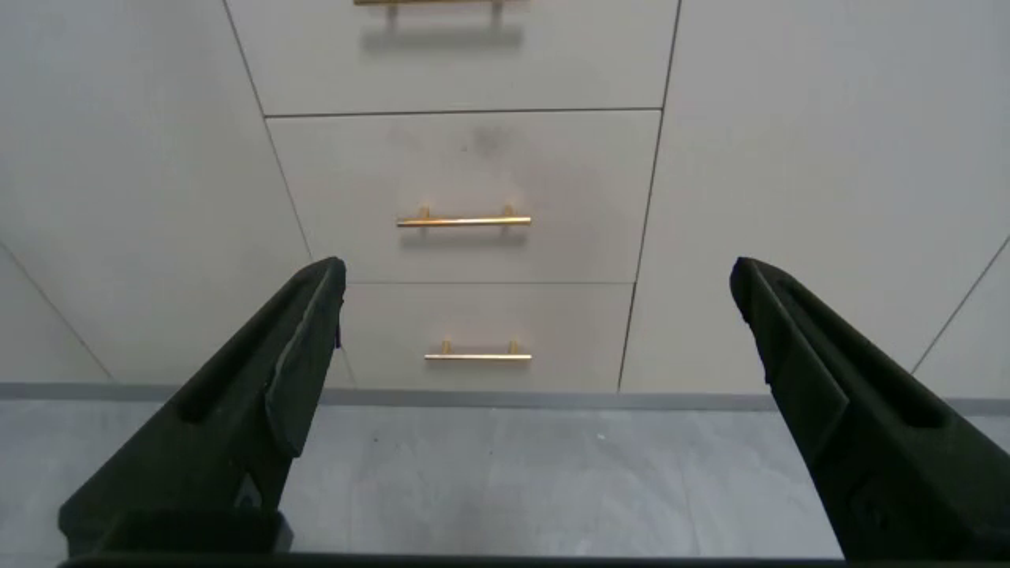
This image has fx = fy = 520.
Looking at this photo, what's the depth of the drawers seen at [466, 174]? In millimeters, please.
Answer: 565 millimeters
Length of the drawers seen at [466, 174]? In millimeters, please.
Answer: 395 millimeters
